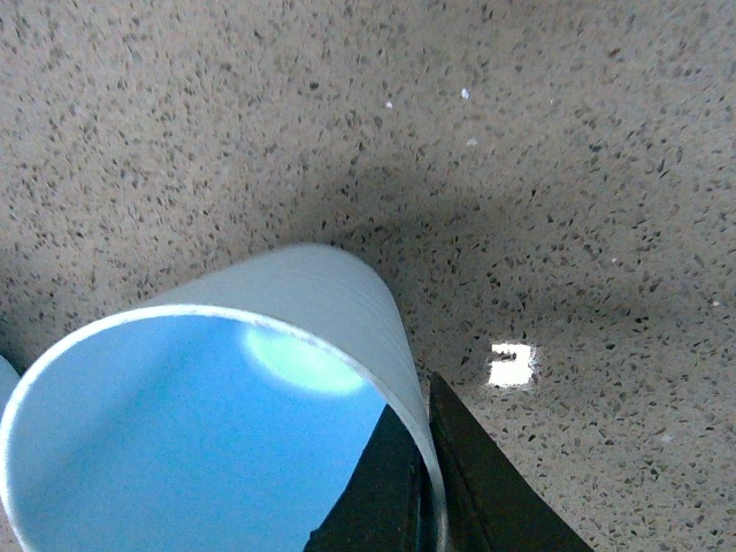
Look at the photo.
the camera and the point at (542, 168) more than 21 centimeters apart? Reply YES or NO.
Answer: NO
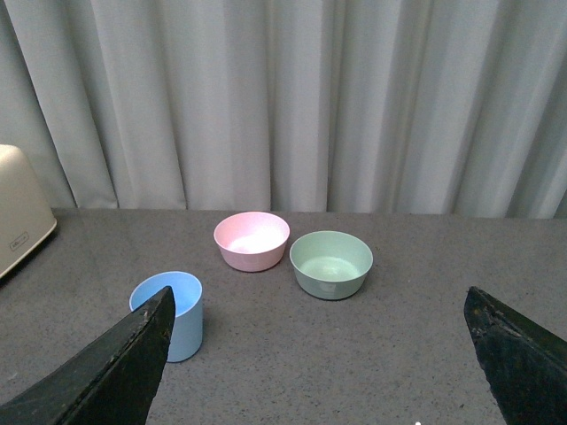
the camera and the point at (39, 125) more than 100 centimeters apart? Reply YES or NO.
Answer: NO
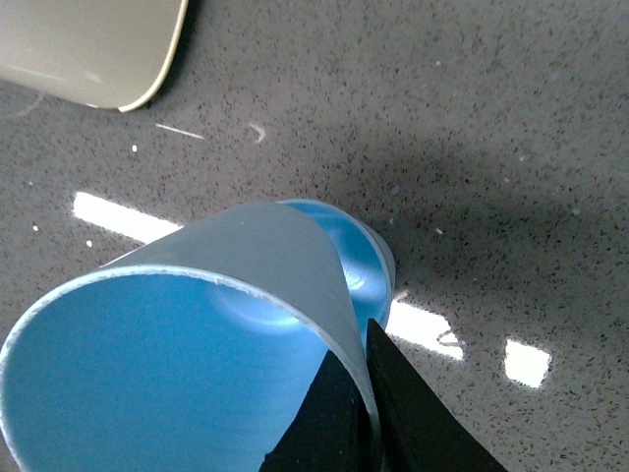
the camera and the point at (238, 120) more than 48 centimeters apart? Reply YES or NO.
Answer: NO
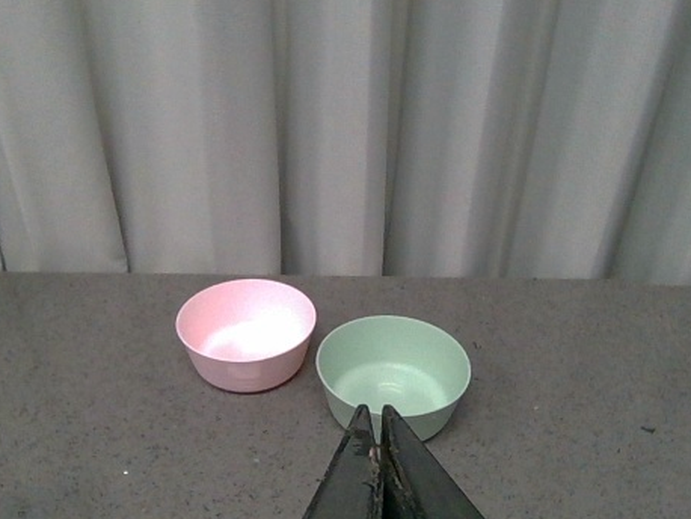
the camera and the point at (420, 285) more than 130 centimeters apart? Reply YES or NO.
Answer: NO
